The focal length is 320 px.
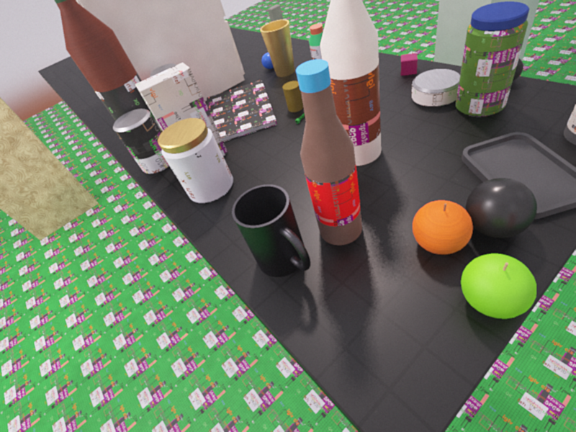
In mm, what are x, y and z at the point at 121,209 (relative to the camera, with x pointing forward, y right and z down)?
(2177, -1119, -46)

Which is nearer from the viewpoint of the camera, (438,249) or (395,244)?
(438,249)

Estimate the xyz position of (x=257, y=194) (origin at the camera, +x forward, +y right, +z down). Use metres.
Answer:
(0.408, -0.039, -0.027)

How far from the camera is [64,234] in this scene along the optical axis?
2.135m

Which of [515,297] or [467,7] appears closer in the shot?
[515,297]

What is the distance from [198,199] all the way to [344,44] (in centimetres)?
32.9

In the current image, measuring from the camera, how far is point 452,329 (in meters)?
0.336

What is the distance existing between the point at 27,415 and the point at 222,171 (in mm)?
1555

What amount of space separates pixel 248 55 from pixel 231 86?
19.6 cm

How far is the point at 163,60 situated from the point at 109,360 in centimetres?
131.2

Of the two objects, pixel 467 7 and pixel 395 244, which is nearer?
pixel 395 244

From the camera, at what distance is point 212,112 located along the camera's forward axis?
773 mm

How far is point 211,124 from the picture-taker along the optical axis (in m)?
0.605

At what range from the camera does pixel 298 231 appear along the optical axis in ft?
1.340

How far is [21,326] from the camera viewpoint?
168.4 cm

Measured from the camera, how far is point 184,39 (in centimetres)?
74.9

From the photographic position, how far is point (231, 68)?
2.778ft
